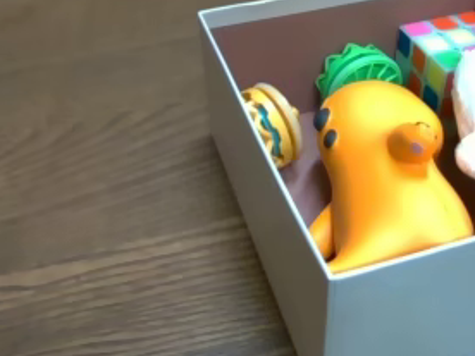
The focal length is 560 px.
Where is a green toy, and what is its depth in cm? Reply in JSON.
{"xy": [362, 62], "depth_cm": 34.1}
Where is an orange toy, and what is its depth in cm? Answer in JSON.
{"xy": [393, 215], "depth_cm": 23.3}
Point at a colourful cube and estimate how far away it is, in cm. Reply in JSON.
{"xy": [434, 42], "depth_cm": 34.2}
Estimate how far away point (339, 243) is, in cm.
25.5
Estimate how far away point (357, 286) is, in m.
0.178
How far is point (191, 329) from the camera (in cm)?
26.3
